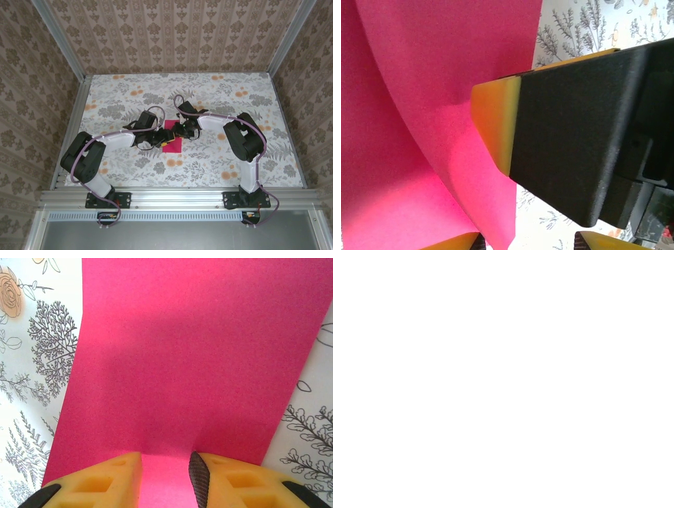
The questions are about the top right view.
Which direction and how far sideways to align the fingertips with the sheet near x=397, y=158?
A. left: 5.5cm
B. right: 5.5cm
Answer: A
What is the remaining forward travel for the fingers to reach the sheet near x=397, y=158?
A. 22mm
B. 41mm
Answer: A
